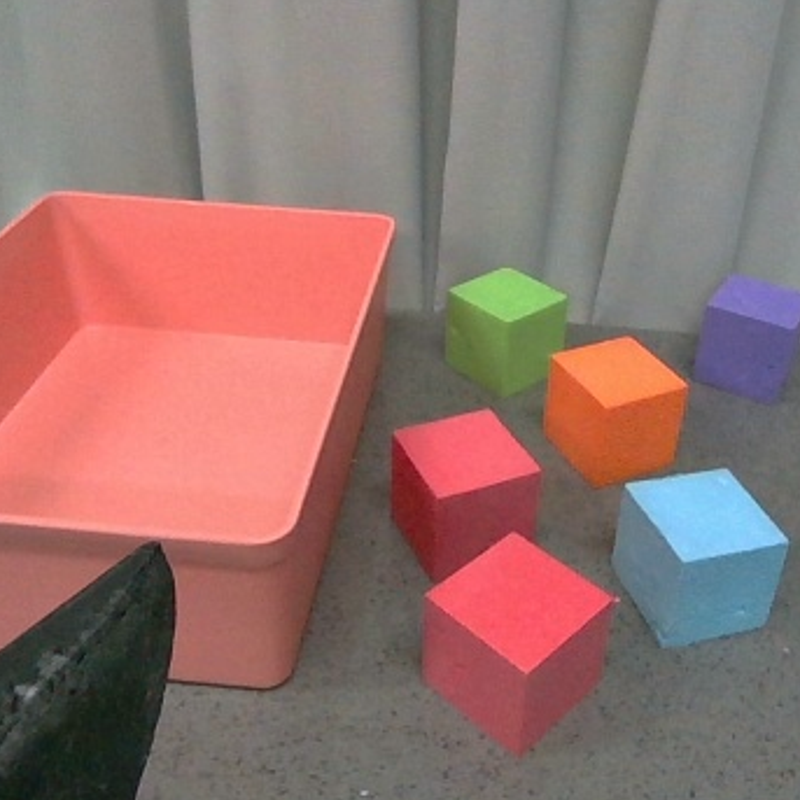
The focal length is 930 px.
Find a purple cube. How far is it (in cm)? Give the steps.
Pixel: (754, 316)
Edge pixels: (732, 389), (766, 283)
Apparent size = sqrt((766 - 732)**2 + (389 - 283)**2) = 111 px
Real size ~ 7.8 cm
Distance from the camera = focal length * real size / apparent size = 930 * 7.8 / 111 = 65.4 cm
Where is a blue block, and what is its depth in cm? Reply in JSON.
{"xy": [696, 558], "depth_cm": 42.8}
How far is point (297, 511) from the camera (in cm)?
37.8
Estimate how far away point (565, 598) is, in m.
0.41
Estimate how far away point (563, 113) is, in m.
0.67
